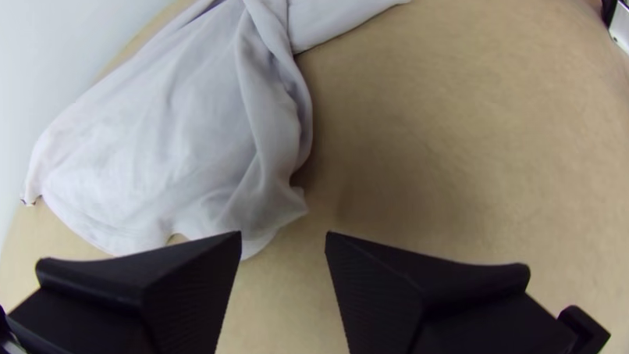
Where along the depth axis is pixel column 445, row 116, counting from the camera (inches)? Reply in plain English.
I'd say 6.0 inches.
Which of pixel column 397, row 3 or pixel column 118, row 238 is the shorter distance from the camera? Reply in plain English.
It's pixel column 118, row 238.
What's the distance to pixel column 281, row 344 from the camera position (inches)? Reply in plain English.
Pixel column 281, row 344 sits about 4.6 inches away.
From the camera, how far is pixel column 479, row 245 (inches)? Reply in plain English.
It's about 4.6 inches away.
